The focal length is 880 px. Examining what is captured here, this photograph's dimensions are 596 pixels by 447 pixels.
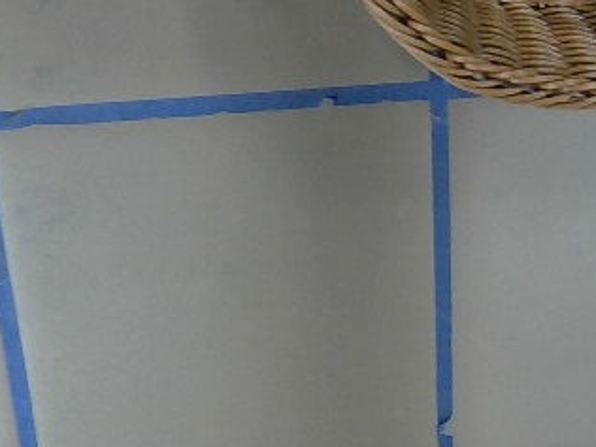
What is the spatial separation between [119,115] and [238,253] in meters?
0.094

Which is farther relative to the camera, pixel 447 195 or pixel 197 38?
pixel 447 195

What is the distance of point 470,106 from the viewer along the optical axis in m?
0.463

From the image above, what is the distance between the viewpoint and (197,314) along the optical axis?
18.80 inches

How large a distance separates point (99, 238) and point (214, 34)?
0.121 m

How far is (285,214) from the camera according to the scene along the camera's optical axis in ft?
1.535

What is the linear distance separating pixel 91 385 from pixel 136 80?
6.60 inches

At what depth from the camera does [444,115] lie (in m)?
0.463

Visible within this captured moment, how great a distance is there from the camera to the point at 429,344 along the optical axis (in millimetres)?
497

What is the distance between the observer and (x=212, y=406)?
493mm

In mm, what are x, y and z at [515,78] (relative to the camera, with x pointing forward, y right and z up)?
(392, 98, 65)

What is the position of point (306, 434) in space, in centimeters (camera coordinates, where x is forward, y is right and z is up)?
(50.3, 0.5, -12.2)

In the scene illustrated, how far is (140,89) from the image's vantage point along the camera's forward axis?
0.444 metres

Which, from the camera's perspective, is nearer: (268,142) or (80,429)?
(268,142)

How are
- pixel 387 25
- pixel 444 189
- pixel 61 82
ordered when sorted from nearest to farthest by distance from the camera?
pixel 387 25
pixel 61 82
pixel 444 189

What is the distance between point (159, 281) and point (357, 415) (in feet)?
0.454

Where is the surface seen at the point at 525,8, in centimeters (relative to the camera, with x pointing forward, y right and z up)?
(43.8, 11.4, 10.8)

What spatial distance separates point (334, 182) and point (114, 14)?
13.9 centimetres

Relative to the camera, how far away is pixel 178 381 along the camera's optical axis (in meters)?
0.487

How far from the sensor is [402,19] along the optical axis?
1.259 feet

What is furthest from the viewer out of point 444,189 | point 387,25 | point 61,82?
point 444,189

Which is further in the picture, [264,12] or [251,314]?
[251,314]

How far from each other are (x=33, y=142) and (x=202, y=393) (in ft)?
0.533
